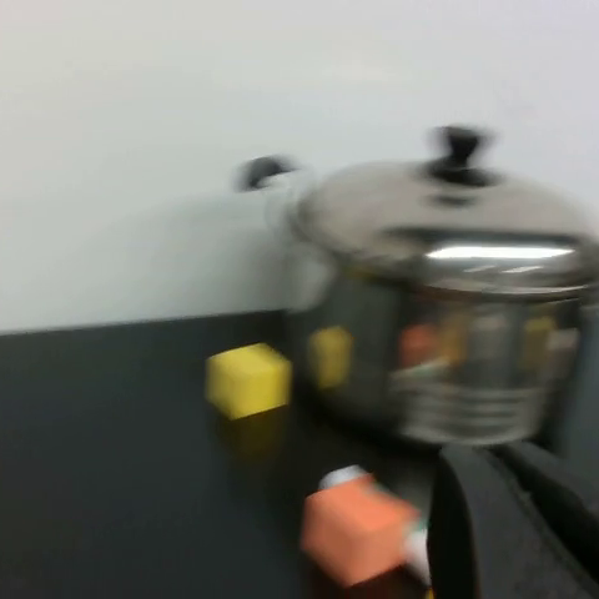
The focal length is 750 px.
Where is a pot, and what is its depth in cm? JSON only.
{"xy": [444, 273], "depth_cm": 46.5}
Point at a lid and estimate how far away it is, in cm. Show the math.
Pixel: (444, 224)
Opposite edges: (309, 195), (587, 220)
Size in the image = sqrt((587 - 309)**2 + (220 - 195)**2) = 279 px
Actual size ~ 18.9 cm
Depth = focal length * actual size / size in the image = 750 * 18.9 / 279 = 50.8 cm
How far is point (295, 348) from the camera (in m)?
0.612
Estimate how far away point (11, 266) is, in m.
0.660
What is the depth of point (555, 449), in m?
0.531
